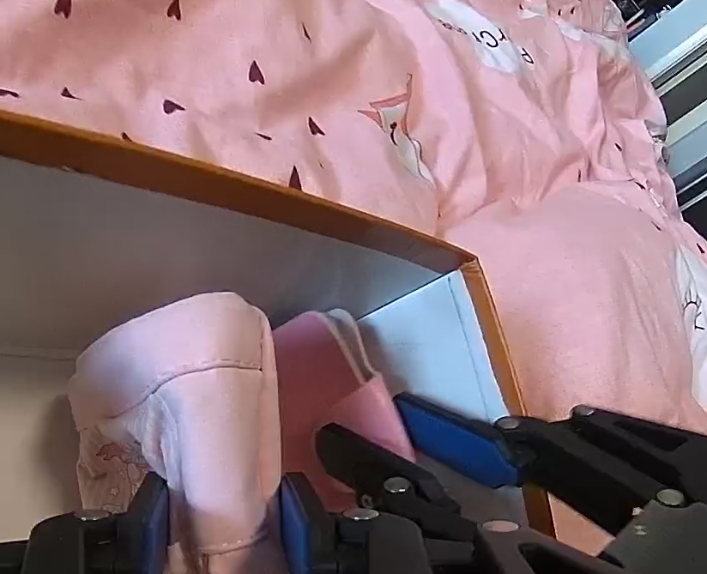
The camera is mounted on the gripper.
the surface at (31, 288) distance to camera - 16.6 cm
the surface at (414, 178) z distance from camera - 41.8 cm
viewer distance to the surface at (584, 119) - 73.1 cm
which nearer the surface at (476, 234) vs the surface at (637, 570) - the surface at (637, 570)
lens-to-surface at (676, 395) distance - 39.8 cm
the surface at (9, 149) camera distance - 11.7 cm
